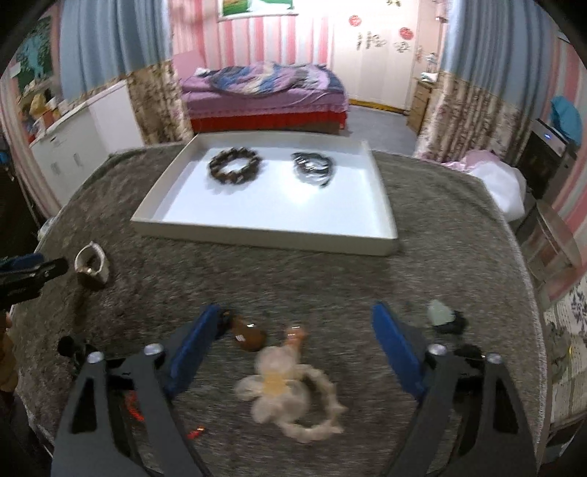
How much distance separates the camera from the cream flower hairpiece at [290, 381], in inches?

About 5.8 in.

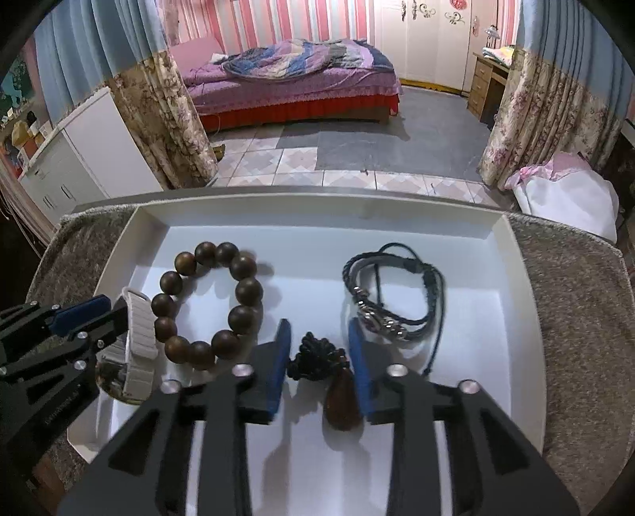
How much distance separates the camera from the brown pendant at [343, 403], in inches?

About 4.6 in.

